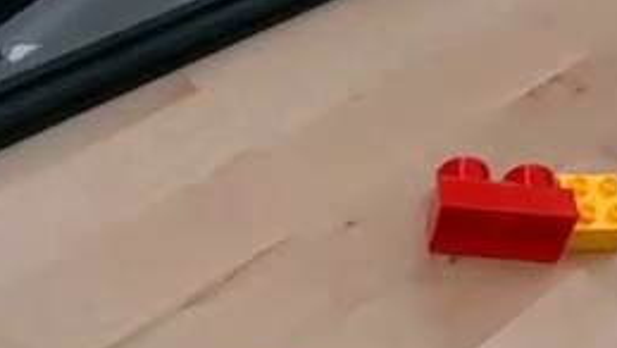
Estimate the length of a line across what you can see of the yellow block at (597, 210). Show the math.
Actual size ~ 3.7 cm
Edges: (597, 175), (597, 251)
Size in the image = 251 - 175 = 76 px
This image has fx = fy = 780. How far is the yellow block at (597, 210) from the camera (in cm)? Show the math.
Depth = focal length * actual size / size in the image = 780 * 3.7 / 76 = 38.0 cm
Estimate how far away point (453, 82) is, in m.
0.420
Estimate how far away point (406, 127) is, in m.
0.399
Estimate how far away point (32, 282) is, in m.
0.324
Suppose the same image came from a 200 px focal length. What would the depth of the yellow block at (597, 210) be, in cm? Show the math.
Depth = focal length * actual size / size in the image = 200 * 3.7 / 76 = 9.7 cm
